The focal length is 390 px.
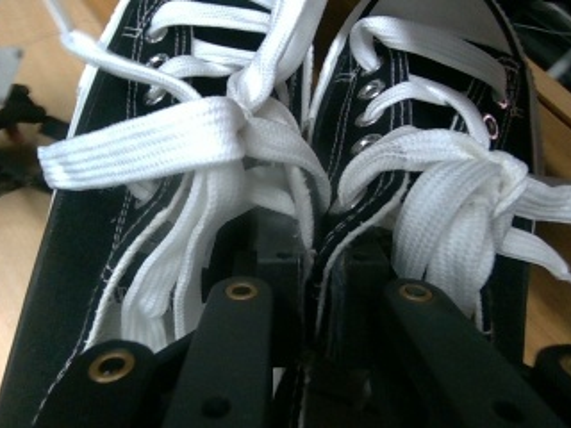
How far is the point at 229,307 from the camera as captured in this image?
0.231 feet

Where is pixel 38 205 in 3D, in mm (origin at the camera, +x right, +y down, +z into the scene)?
(-235, -8, 355)

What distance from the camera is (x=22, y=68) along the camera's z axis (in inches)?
16.41

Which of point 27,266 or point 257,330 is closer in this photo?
point 257,330

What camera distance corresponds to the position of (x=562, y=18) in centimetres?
162.7

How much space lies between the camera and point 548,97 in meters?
0.257

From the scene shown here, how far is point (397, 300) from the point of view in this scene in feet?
0.244

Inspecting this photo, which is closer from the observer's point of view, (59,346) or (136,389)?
(136,389)

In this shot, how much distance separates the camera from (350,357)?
3.30 inches

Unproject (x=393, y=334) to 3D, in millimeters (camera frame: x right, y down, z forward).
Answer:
(19, 22, 70)

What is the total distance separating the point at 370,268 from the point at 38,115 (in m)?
0.370

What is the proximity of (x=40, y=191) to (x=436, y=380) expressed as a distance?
1.320ft

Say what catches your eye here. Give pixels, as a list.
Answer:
- sneakers (309,214)

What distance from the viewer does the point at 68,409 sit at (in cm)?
5.0

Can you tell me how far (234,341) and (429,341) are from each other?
0.031 meters

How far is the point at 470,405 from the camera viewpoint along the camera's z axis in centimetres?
5.1

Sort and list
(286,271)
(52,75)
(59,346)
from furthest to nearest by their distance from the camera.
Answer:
(52,75), (59,346), (286,271)

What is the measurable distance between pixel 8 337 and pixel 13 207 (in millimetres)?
120
